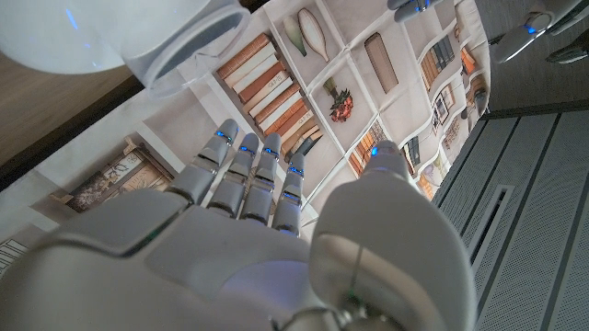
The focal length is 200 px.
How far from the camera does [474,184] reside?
1514mm

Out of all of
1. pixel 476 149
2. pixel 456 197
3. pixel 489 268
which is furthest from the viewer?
pixel 476 149

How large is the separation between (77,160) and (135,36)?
0.953 feet

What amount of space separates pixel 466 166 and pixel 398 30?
155.8 centimetres

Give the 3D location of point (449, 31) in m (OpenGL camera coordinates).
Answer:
(0.583, 0.471, -0.748)

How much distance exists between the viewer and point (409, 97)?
26.66 inches

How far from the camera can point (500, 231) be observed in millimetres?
1218

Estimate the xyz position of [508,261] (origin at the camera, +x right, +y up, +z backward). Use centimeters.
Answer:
(117.5, -45.5, -110.1)

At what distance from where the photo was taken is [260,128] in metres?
0.458

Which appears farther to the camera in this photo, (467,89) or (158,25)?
(467,89)

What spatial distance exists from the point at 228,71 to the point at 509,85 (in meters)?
2.244

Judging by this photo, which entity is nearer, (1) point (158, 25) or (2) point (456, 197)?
(1) point (158, 25)

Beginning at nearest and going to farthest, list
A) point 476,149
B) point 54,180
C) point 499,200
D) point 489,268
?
point 54,180
point 489,268
point 499,200
point 476,149

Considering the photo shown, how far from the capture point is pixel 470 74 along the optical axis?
89.1cm

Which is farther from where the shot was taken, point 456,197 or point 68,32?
point 456,197

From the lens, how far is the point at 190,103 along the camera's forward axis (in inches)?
15.13

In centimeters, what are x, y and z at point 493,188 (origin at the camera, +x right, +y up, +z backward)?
(140.3, -11.9, -141.0)

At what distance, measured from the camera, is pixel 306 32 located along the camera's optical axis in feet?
1.626

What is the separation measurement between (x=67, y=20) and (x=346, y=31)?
1.956 ft

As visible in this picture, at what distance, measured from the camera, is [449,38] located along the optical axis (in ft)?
2.450

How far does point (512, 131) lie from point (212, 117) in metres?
2.283

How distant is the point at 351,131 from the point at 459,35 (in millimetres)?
699

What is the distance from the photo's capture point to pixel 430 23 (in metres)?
0.725
